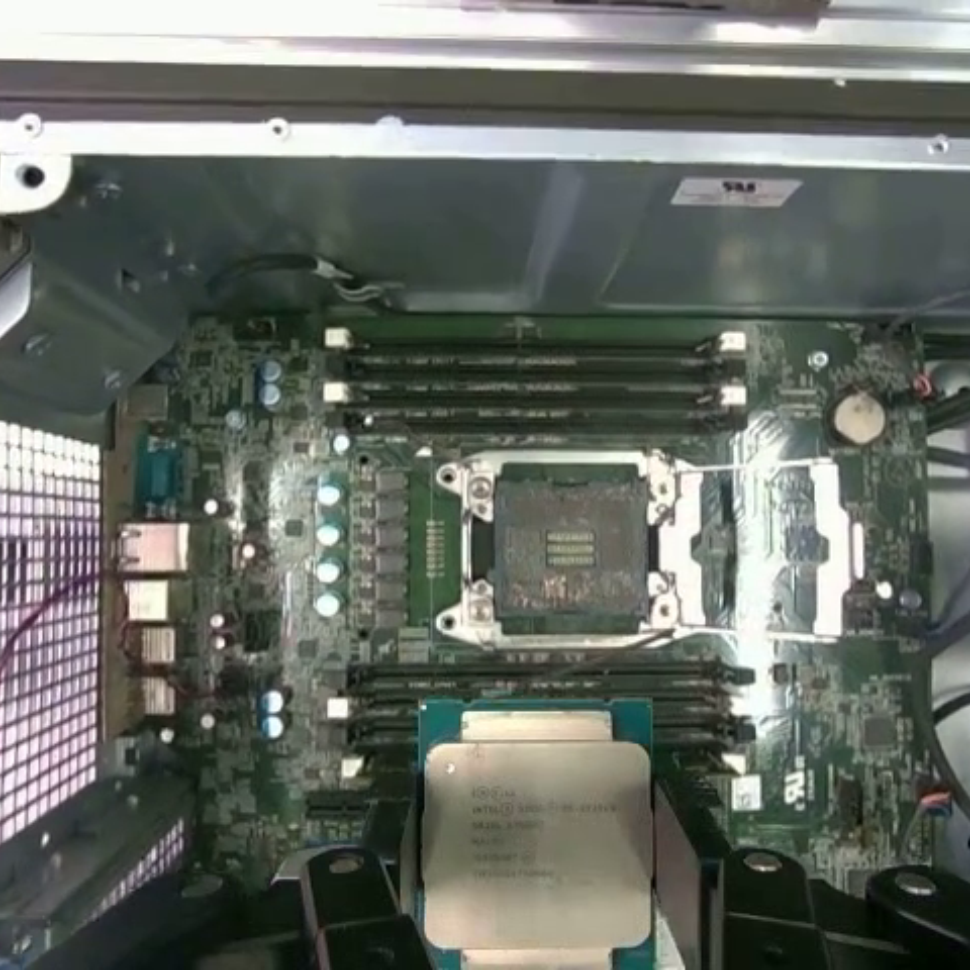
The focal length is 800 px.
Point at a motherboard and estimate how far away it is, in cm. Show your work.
Position in the image: (391, 514)
Edge pixels: (125, 597), (927, 605)
Size in the image = √((927 - 125)² + (605 - 597)²) = 802 px
Real size ≈ 30.2 cm
Distance from the camera = focal length · real size / size in the image = 800 · 30.2 / 802 = 30.1 cm
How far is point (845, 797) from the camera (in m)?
0.311
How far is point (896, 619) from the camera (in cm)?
31.5
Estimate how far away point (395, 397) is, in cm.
30.9
